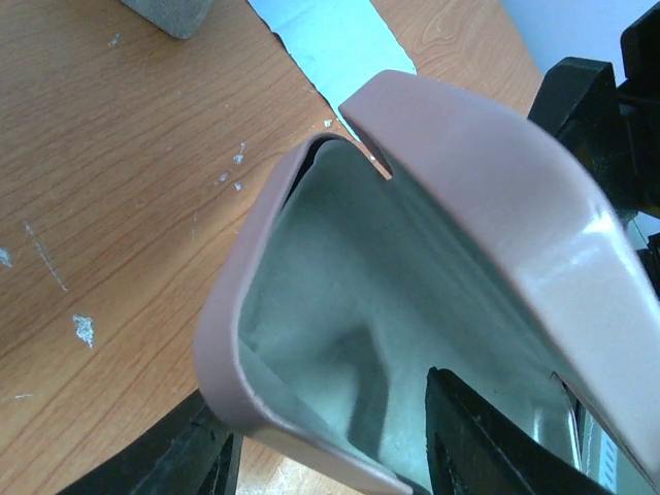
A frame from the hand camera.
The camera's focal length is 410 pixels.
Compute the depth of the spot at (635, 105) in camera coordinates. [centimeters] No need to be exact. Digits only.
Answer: 13
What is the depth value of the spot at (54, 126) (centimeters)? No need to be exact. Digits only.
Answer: 17
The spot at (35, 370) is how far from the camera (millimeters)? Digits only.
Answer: 143
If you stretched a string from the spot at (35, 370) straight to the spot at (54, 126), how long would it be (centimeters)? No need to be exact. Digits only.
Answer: 10
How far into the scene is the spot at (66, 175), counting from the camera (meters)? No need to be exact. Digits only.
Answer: 0.17
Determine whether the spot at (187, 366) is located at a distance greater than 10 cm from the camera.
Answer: Yes.
